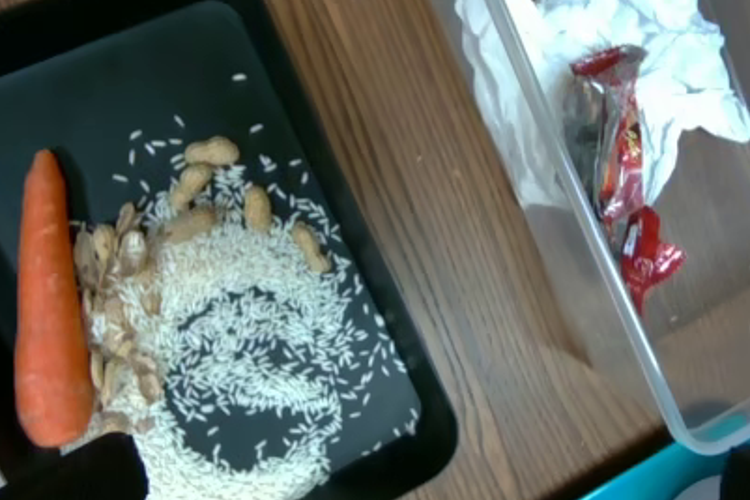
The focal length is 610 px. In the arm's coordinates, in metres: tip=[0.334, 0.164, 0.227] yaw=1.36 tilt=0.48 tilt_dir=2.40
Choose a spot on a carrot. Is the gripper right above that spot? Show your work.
Carrot: pixel (55, 394)
Where the gripper would land: (318, 296)
Gap right in the picture ≈ -0.118 m
Gap up in the picture ≈ -0.038 m
Picture right, in the arm's axes = (cos(yaw), sin(yaw)) = (cos(1.36), sin(1.36)) = (0.209, 0.978)
Picture up, in the arm's axes = (-sin(yaw), cos(yaw)) = (-0.978, 0.209)
Move = gap right × picture right + gap up × picture up = -0.118 × (0.209, 0.978) + (-0.038) × (-0.978, 0.209) = (0.013, -0.123) m
Goal = tip + move = (0.334, 0.164) + (0.013, -0.123) = (0.347, 0.041) m
Distance to move = √(0.013² + (-0.123)²) = 0.124 m
Lined up (within 0.02 m)? 0.124 ≥ 0.02, so no
